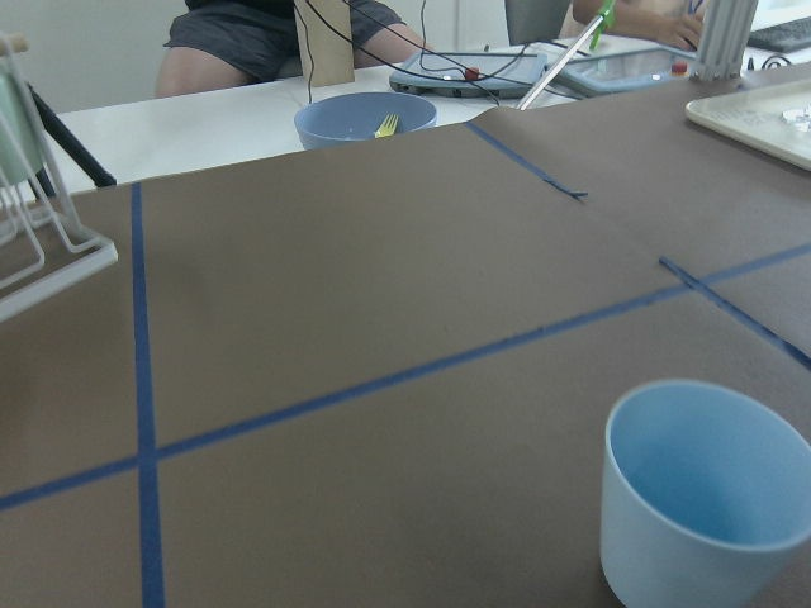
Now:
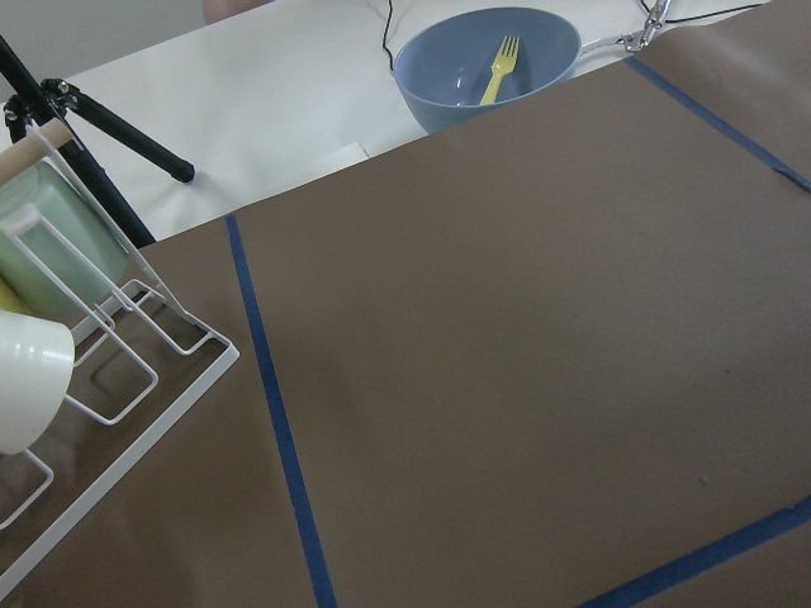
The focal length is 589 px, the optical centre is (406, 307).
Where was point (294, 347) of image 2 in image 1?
[165, 256]
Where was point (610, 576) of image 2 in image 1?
[365, 374]
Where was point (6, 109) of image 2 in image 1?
out of view
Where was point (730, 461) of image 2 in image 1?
[468, 319]
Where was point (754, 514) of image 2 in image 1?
[476, 344]
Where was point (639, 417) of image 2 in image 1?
[413, 297]
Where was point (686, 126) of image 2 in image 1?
[493, 157]
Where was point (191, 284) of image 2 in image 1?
[91, 219]
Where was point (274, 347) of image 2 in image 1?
[148, 255]
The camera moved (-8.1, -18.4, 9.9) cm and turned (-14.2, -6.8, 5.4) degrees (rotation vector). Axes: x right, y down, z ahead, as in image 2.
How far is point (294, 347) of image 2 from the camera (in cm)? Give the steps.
In image 1: (165, 256)
Lens distortion: small
With the camera's turn undone = (165, 256) rotated by (14.2, 6.8, -5.4) degrees = (223, 128)
Shift in y = 128 − 347 = -219 px
Pixels from centre = 128 − 307 = -179 px
Depth = (focal length × move down − pixels from centre × move ahead) / shift = (589 × (-18.4) − (-179) × 9.9) / (-219) = (-10837.6 − (-1772.1)) / (-219) = -9065.5 / (-219) = 41.4 cm
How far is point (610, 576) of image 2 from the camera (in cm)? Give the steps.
In image 1: (365, 374)
Lens distortion: small
With the camera's turn undone = (365, 374) rotated by (14.2, 6.8, -5.4) degrees = (435, 228)
Shift in y = 228 − 576 = -348 px
Pixels from centre = 228 − 307 = -79 px
Depth = (focal length × move down − pixels from centre × move ahead) / shift = (589 × (-18.4) − (-79) × 9.9) / (-348) = (-10837.6 − (-782.1)) / (-348) = -10055.5 / (-348) = 28.9 cm
